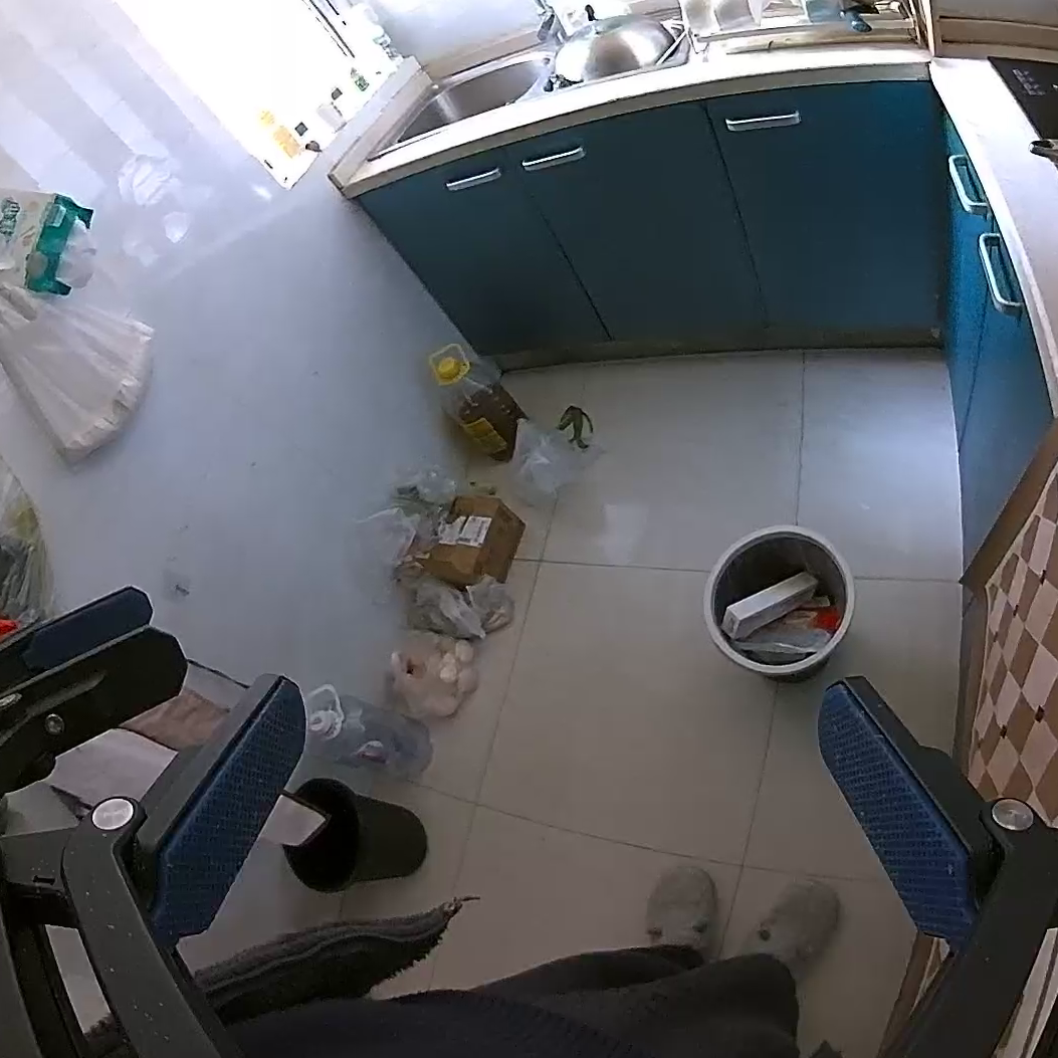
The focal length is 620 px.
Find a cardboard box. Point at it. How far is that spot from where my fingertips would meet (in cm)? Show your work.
Where the fingertips would meet: at (563, 671), depth ≈ 12.9 cm
Cardboard box: at (477, 540), depth ≈ 145.4 cm
Ahead = object depth - fingertip depth = 145.4 - 12.9 = 132.5 cm
Right of the fingertips ≈ -19.0 cm
Down from the fingertips ≈ 5.6 cm
Total distance = √(ahead² + right² + down²) = √(132.5² + (-19.0)² + 5.6²) = 134.0 cm
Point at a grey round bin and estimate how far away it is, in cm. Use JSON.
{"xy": [774, 553], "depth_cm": 106.8}
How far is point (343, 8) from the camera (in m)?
1.251
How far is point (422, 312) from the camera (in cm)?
158.6
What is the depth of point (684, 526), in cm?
139.8
